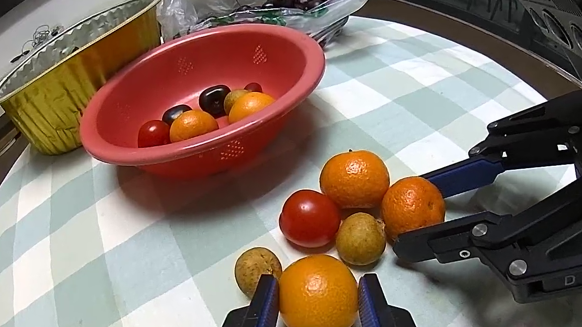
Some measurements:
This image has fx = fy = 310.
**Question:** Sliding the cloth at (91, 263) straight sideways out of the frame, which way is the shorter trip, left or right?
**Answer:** left

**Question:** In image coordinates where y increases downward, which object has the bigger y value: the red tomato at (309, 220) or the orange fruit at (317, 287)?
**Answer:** the orange fruit

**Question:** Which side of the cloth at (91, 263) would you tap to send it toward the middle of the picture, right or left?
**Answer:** left

